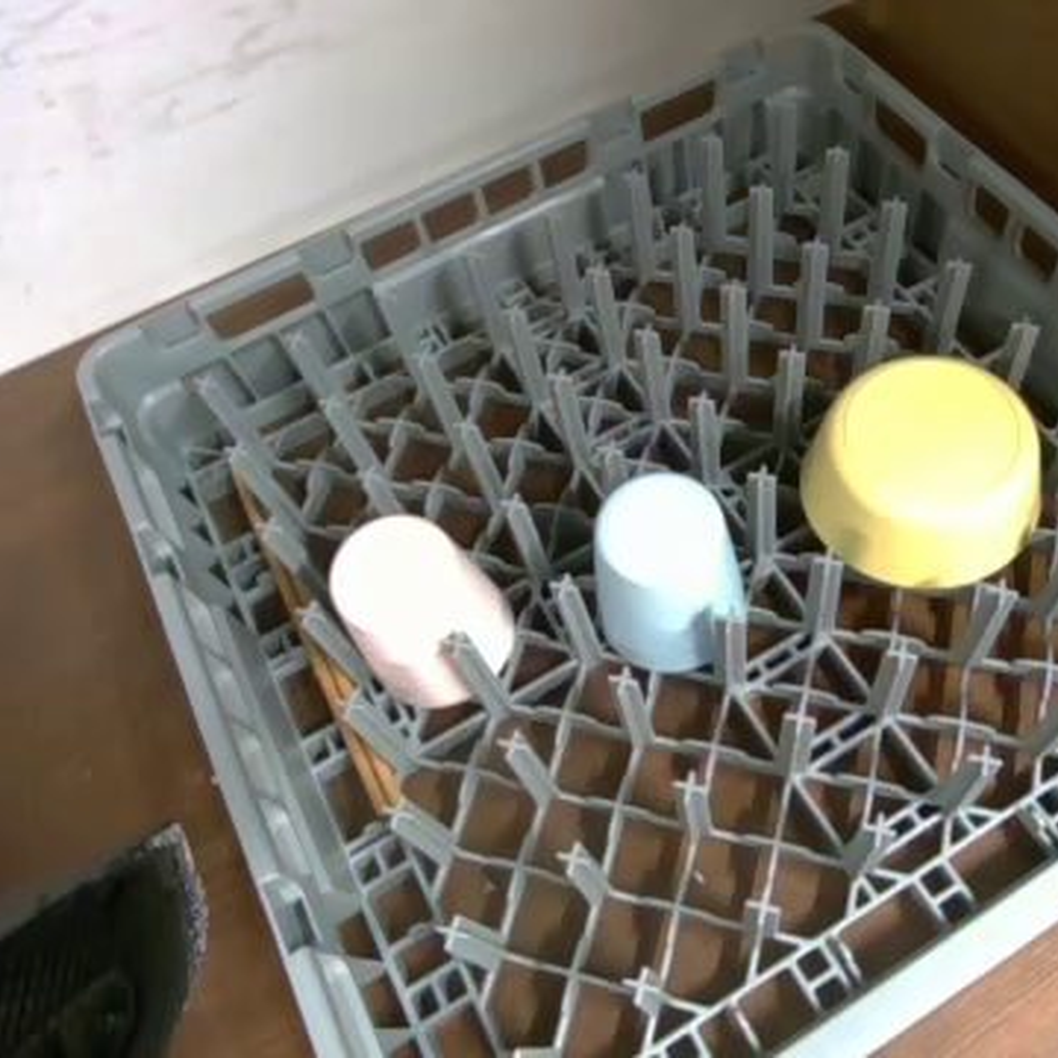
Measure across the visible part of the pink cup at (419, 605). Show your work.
Actual size ~ 6.3 cm
Edges: (365, 656), (469, 561)
Size in the image = sqrt((469 - 365)**2 + (656 - 561)**2) = 141 px
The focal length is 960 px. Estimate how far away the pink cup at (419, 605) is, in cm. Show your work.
Distance = focal length * actual size / size in the image = 960 * 6.3 / 141 = 42.9 cm
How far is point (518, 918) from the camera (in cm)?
44.0
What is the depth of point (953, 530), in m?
0.430
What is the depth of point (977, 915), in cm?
40.4
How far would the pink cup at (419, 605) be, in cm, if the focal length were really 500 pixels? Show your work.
Distance = focal length * actual size / size in the image = 500 * 6.3 / 141 = 22.3 cm
